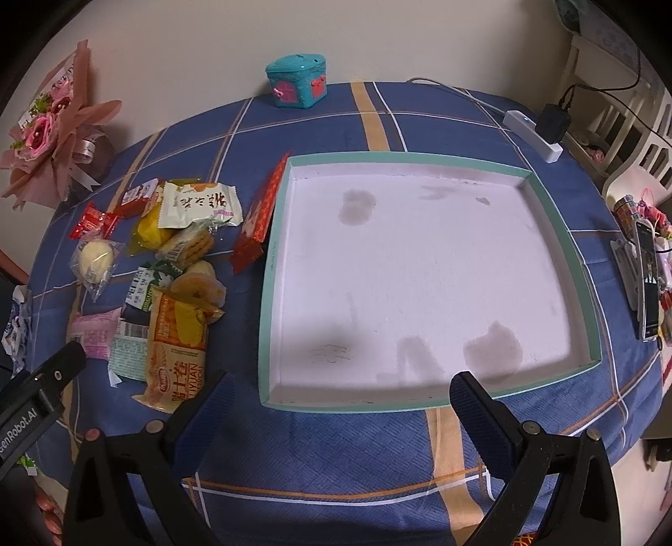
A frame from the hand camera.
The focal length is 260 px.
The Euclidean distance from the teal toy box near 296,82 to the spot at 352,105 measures 9.7 centimetres.
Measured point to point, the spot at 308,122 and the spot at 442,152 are 19.4 centimetres apart.
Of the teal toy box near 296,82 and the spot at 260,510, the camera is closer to the spot at 260,510.
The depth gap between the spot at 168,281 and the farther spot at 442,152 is 7.9 centimetres.
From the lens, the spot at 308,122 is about 31.4 centimetres away.
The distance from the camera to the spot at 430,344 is 18.8 centimetres.
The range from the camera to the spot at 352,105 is 33.1 centimetres.
